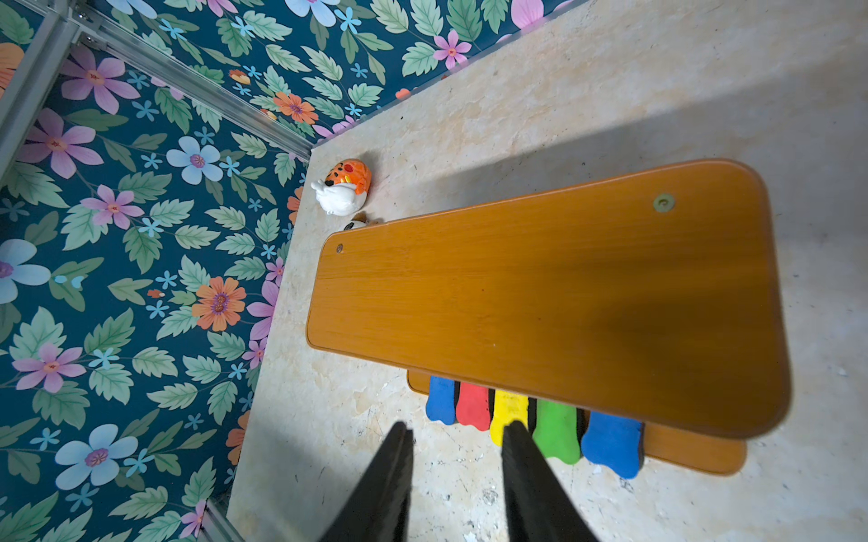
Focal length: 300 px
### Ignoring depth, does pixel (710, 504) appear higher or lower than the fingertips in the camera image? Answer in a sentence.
Pixel (710, 504) is lower in the camera image.

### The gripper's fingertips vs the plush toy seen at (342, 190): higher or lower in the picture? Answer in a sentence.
In the picture, the gripper's fingertips appear lower than the plush toy seen at (342, 190).

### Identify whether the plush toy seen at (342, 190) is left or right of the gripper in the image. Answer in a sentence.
The plush toy seen at (342, 190) lies to the gripper's left.

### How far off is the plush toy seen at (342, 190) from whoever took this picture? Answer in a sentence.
By my estimate, the plush toy seen at (342, 190) is 0.480 m from the camera.

